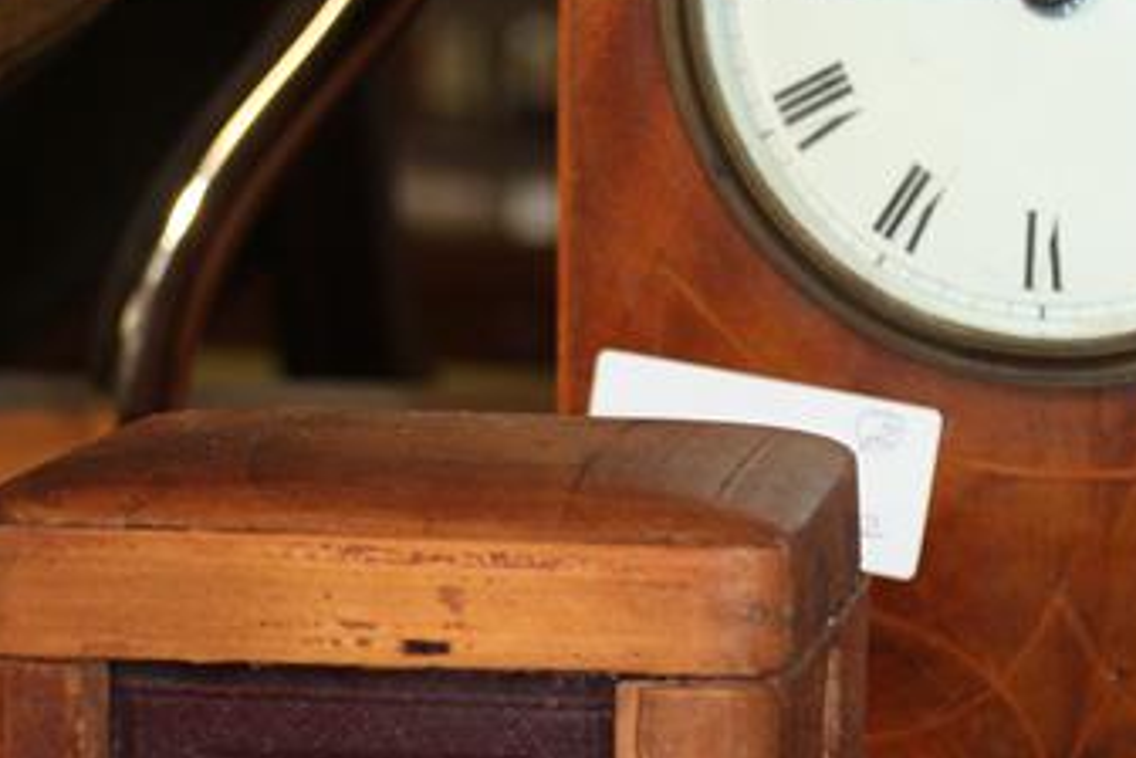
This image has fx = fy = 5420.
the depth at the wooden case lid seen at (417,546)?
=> 71.9 centimeters
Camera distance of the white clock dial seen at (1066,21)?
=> 84.1 centimeters
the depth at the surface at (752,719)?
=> 71.7 centimeters
